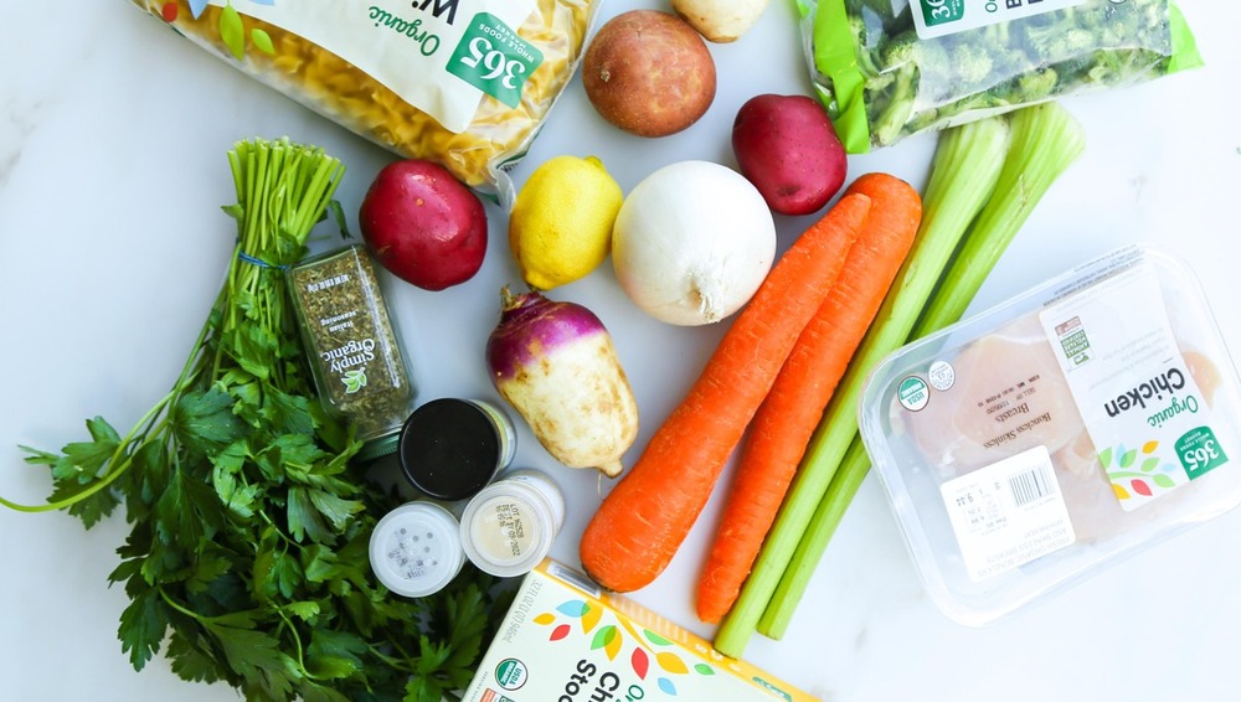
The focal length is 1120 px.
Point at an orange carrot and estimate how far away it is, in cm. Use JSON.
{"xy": [808, 388], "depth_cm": 59.5}
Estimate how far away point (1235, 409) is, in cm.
55.5
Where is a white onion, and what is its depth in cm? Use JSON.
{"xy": [693, 243], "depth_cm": 54.2}
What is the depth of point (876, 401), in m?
0.58
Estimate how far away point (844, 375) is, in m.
0.61
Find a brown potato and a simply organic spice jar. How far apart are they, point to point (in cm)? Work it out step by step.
Brown potato: pixel (649, 73), depth ≈ 56.2 cm
Simply organic spice jar: pixel (353, 346), depth ≈ 56.7 cm
Difference in the image plane ≈ 20.3 cm
Depth difference = 56.7 - 56.2 = 0.5 cm
Total distance = √(difference in the image plane² + depth difference²) = √(20.3² + 0.5²) = 20.3 cm
